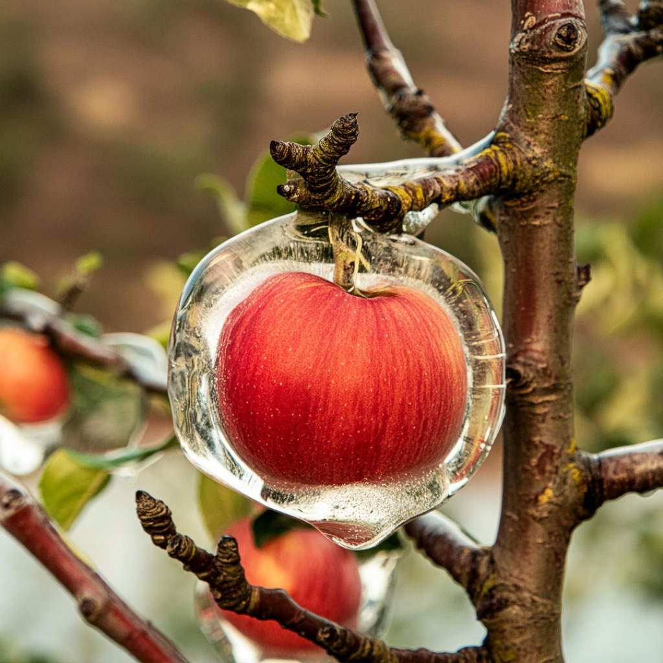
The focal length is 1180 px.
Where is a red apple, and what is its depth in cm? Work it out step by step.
Pixel: (339, 381)
Opposite edges: (216, 369), (467, 391)
Apparent size = √((467 − 216)² + (391 − 369)²) = 252 px
True size ≈ 7.6 cm
Distance from the camera = focal length × true size / apparent size = 1180 × 7.6 / 252 = 35.6 cm
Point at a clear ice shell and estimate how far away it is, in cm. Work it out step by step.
Pixel: (314, 256)
Opposite edges: (184, 291), (487, 452)
Apparent size = √((487 − 184)² + (452 − 291)²) = 343 px
True size ≈ 10.8 cm
Distance from the camera = focal length × true size / apparent size = 1180 × 10.8 / 343 = 37.2 cm
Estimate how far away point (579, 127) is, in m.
0.387
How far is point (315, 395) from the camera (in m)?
0.350
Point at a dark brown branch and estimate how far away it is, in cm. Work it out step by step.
Pixel: (395, 197)
Opposite edges: (281, 185), (530, 183)
Apparent size = √((530 − 281)² + (185 − 183)²) = 249 px
True size ≈ 7.3 cm
Distance from the camera = focal length × true size / apparent size = 1180 × 7.3 / 249 = 34.6 cm
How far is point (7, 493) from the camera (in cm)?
42.1
